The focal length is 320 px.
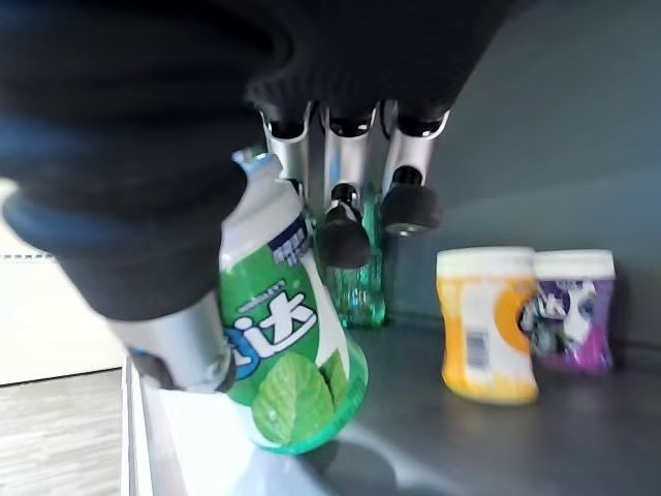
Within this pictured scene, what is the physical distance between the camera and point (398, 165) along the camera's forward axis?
0.12 m

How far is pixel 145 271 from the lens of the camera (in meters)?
0.06

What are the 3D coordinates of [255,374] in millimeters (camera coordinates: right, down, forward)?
(-19, 35, 103)

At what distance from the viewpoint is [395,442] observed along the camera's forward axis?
15.7 centimetres

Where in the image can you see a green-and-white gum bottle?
(290, 352)

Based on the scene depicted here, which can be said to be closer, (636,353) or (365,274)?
(636,353)

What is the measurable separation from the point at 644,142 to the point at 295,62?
0.33m

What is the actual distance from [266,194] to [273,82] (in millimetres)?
29

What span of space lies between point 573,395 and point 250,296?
0.735ft

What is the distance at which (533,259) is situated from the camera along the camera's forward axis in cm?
20.8

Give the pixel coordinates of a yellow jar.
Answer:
(485, 321)

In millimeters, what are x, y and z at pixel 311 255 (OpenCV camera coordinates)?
(-1, -3, 106)

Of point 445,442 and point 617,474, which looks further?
point 445,442

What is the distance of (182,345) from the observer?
0.248ft

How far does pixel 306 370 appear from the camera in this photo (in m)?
0.11

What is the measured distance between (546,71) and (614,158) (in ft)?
0.36

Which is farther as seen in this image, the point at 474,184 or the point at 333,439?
the point at 474,184

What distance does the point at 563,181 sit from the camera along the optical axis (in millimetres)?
302

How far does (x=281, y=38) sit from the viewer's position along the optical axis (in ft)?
0.18

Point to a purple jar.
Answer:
(573, 311)
